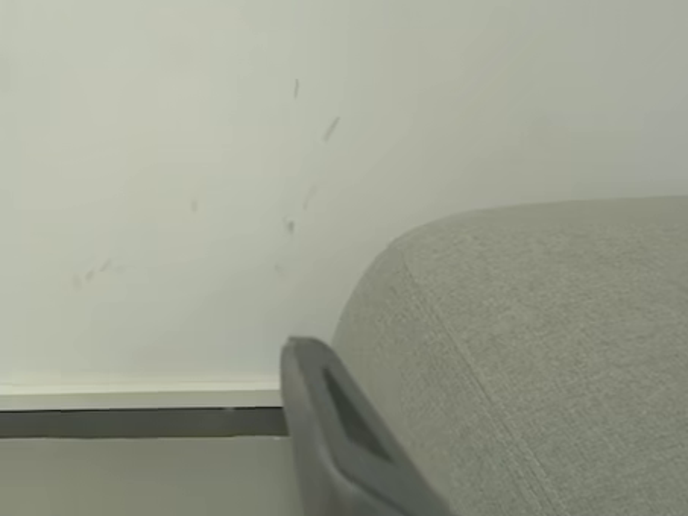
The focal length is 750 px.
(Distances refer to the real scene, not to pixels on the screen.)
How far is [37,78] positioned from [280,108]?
20.5 cm

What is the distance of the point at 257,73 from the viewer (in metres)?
0.629

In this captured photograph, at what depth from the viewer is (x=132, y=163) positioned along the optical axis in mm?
639

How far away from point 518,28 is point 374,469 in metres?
0.617

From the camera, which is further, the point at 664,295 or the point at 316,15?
the point at 316,15

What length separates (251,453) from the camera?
76.7 centimetres

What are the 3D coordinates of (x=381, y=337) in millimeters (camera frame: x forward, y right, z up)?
(491, 23, -51)

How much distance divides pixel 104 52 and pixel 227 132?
0.122m

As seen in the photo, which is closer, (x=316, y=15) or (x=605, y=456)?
(x=605, y=456)

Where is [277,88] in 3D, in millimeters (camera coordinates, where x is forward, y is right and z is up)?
(637, -57, 141)

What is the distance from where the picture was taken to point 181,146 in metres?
0.641

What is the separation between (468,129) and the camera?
2.239ft

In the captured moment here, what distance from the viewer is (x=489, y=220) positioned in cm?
53.3

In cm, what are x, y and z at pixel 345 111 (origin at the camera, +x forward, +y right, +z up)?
(65.6, -0.2, 12.2)

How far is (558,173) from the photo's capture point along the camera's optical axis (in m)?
0.713

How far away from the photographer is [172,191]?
65.6cm

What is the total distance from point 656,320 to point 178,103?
39.9 centimetres

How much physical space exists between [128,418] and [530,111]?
0.476 m

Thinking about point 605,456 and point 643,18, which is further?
point 643,18

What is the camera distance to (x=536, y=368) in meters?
0.386

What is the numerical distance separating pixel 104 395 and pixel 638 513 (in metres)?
0.549
